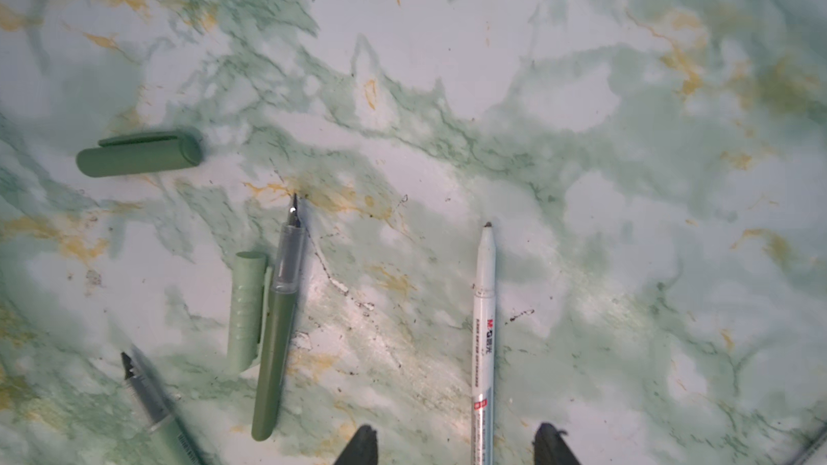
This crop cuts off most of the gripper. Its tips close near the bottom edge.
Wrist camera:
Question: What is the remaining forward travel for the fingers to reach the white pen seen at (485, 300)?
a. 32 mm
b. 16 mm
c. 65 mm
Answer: c

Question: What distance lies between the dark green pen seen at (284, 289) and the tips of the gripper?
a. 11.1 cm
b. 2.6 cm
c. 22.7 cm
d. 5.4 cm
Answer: a

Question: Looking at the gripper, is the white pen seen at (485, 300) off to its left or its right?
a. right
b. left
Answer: a

